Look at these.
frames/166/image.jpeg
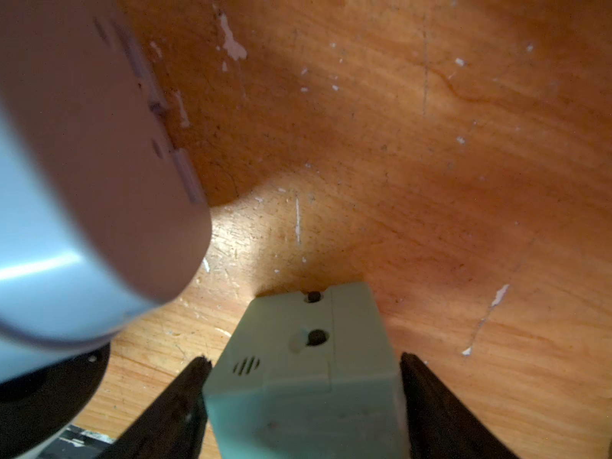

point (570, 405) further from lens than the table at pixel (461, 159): Yes
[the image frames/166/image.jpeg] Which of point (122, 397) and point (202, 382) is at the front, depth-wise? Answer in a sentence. Point (202, 382) is the nearer one.
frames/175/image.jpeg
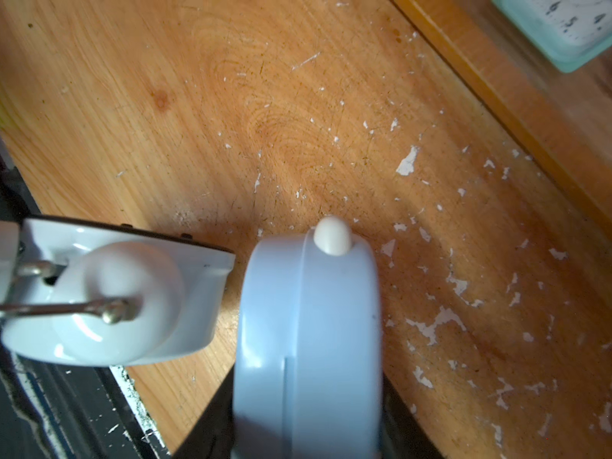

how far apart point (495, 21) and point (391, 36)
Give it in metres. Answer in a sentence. My estimate is 0.063 m.
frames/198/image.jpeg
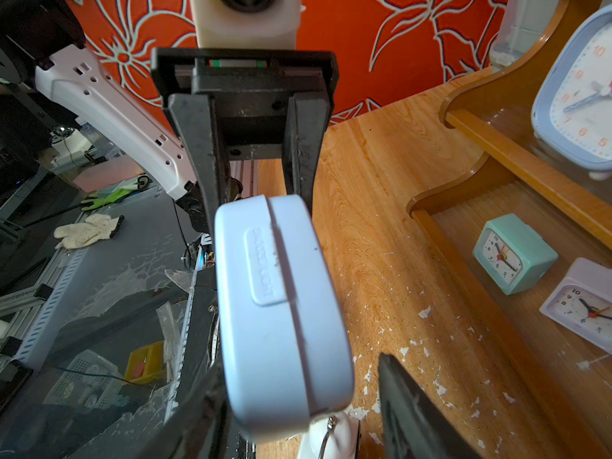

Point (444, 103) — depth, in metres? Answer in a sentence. The depth is 0.287 m.
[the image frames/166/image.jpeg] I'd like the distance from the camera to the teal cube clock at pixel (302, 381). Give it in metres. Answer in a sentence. I'd say 0.074 m.
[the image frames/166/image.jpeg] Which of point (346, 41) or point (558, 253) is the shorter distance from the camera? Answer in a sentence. Point (346, 41) is nearer the lens.
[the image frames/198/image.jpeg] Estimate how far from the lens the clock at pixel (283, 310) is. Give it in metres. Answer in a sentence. Its depth is about 0.075 m.
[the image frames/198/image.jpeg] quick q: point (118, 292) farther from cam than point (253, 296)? Yes
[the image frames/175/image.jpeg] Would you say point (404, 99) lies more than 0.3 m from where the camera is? No
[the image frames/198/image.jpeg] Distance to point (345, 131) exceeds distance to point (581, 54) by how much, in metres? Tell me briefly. Roughly 0.432 m.
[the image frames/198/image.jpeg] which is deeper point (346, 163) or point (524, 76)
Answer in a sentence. Point (346, 163) is the more distant one.
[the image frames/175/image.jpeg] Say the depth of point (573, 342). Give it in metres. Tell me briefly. Close to 0.155 m.
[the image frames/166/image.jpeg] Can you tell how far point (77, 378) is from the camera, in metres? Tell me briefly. 0.107 m or so.
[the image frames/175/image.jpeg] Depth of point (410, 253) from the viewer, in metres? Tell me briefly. Depth: 0.164 m.
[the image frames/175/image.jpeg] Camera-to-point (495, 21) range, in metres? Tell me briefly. About 0.159 m from the camera.
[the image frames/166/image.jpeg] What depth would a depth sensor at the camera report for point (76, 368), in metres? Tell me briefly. Close to 0.110 m.
